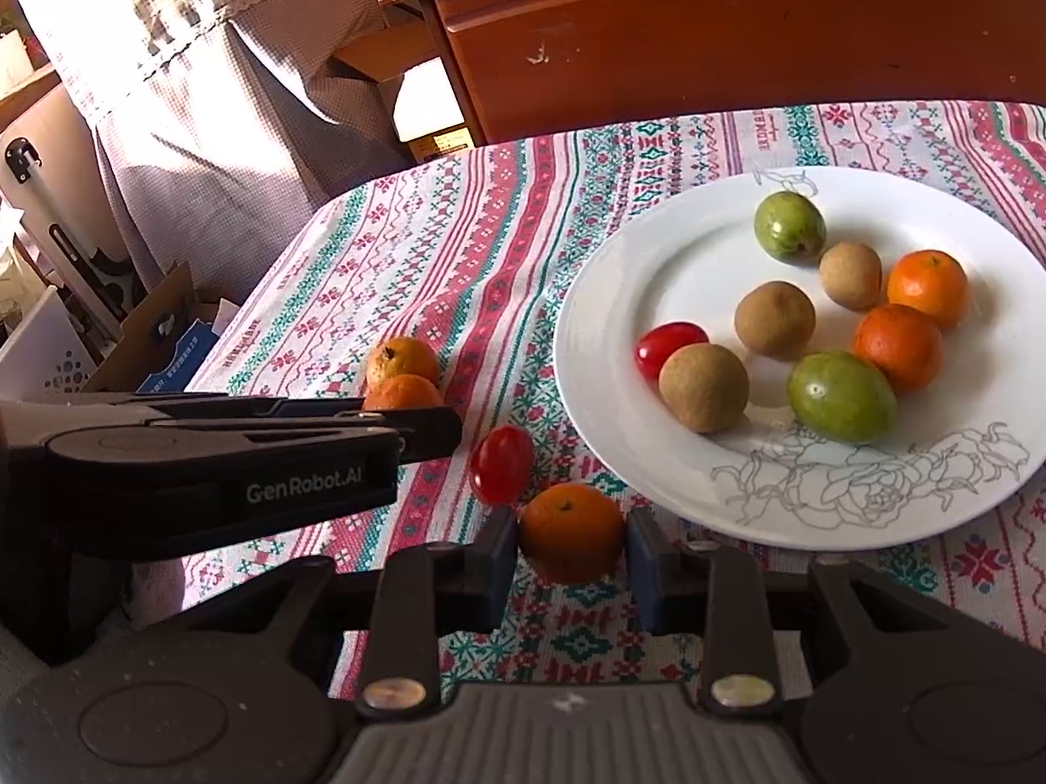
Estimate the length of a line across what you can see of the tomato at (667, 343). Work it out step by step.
Real span ≈ 2.5 cm
Opposite edges: (638, 366), (693, 324)
Apparent span = √((693 - 638)² + (366 - 324)²) = 69 px
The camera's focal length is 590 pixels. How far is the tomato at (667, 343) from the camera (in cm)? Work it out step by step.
Distance = focal length × real span / apparent span = 590 × 2.5 / 69 = 21.4 cm
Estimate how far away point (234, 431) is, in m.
0.13
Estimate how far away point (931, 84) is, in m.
0.29
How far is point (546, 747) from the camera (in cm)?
4.9
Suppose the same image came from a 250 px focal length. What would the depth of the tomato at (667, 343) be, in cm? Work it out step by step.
Distance = focal length × real span / apparent span = 250 × 2.5 / 69 = 9.1 cm
